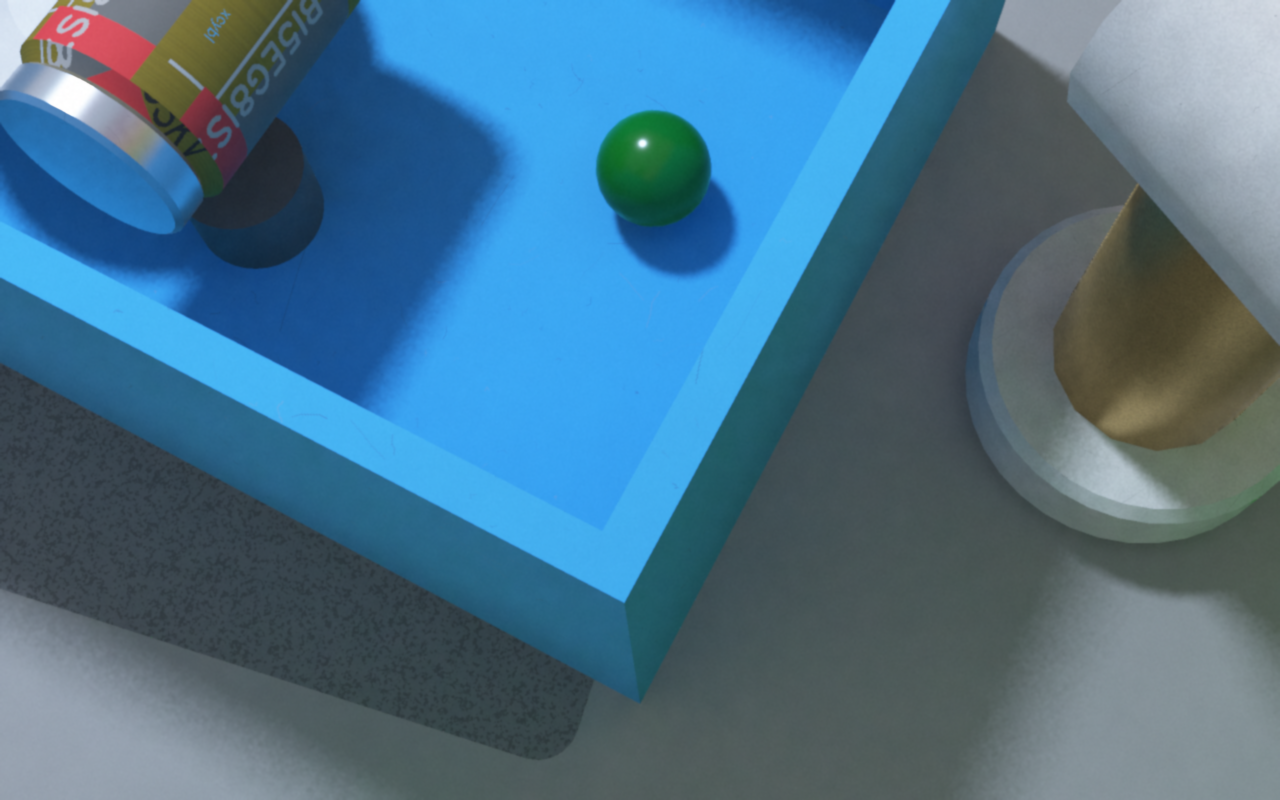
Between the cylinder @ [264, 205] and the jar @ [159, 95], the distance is 9.4 cm.
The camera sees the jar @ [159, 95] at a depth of 48.3 cm.
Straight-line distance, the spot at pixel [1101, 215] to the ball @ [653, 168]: 16.0 cm.
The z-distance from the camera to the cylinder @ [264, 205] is 57.4 cm.
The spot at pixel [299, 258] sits 60.5 cm from the camera.
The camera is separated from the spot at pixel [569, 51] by 63.2 cm.
